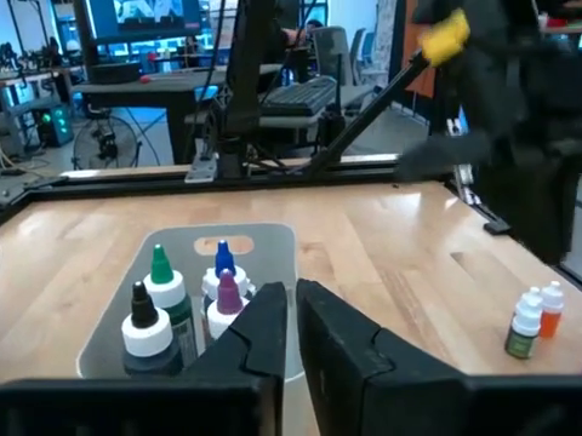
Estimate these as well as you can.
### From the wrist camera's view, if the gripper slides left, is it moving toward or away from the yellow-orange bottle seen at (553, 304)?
away from

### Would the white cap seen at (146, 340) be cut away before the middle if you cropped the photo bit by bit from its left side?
yes

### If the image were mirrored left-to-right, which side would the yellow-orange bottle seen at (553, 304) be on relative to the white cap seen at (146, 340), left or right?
left

